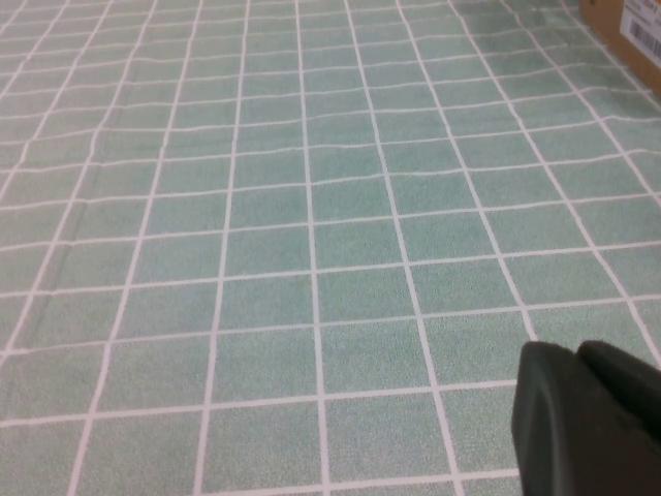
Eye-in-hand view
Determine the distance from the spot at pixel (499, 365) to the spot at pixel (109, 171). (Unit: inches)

11.3 inches

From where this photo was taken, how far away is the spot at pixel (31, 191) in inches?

16.2 inches

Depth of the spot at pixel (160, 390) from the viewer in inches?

11.2 inches

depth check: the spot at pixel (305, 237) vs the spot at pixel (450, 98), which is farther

the spot at pixel (450, 98)

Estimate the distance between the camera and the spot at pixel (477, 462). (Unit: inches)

9.7 inches

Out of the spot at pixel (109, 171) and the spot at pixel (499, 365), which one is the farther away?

the spot at pixel (109, 171)

